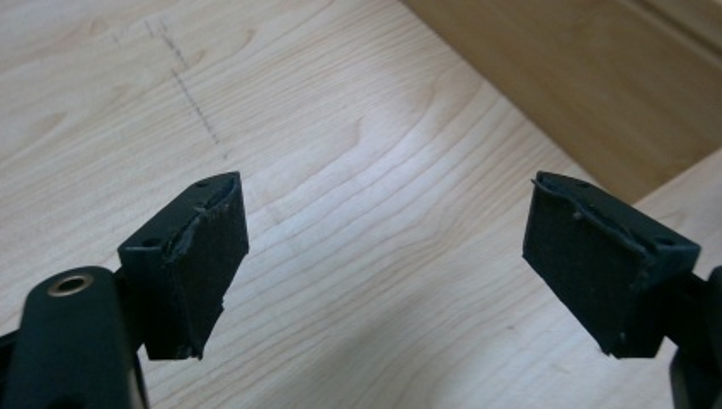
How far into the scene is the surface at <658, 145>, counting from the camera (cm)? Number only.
15.0
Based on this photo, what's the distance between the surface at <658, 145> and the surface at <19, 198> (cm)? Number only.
28.7
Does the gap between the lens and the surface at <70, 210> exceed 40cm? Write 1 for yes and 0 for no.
0
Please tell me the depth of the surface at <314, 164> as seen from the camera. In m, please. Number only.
0.187
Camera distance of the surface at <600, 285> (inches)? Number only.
3.1
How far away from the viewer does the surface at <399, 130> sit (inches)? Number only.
7.8
